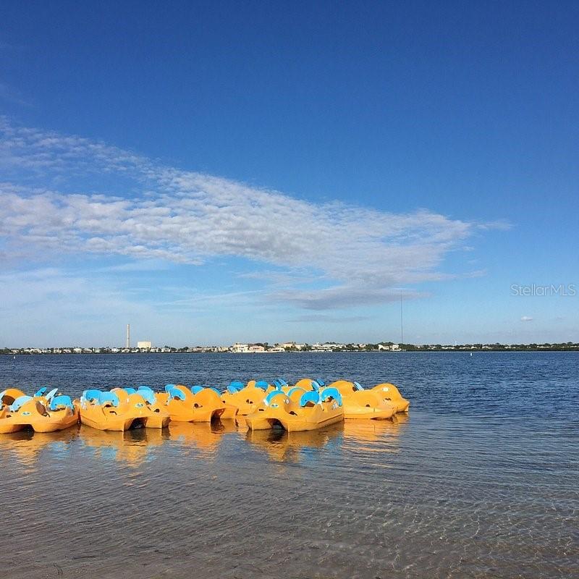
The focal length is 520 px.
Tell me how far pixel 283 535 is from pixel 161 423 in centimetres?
1251

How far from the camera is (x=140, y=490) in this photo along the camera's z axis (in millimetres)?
11570

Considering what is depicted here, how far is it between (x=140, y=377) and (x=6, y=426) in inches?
1743

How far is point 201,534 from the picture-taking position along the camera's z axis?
345 inches

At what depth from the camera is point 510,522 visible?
9.41 m

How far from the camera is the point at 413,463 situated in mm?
14070

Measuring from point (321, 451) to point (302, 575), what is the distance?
8.65m

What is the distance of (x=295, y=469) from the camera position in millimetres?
13484

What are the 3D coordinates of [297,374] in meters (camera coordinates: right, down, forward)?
(1.08, 11.07, 67.19)

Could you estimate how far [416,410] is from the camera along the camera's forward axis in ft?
89.7

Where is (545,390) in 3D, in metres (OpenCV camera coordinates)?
(19.95, 7.87, 40.25)

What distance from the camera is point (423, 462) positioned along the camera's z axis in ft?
46.5

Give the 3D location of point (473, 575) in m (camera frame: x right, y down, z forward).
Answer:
(2.61, 4.06, 7.32)

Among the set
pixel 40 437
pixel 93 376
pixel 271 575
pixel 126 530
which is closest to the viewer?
pixel 271 575

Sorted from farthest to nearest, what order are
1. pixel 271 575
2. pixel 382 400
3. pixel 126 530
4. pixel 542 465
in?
pixel 382 400
pixel 542 465
pixel 126 530
pixel 271 575

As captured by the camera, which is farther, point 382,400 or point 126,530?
point 382,400

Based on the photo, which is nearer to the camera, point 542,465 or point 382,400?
point 542,465

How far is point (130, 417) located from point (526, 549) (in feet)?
49.5

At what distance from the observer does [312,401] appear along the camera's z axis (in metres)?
20.4

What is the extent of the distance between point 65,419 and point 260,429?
24.9ft

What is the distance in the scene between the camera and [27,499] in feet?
35.9

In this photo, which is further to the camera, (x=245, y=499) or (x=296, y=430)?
(x=296, y=430)

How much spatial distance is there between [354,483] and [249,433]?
8.32 metres
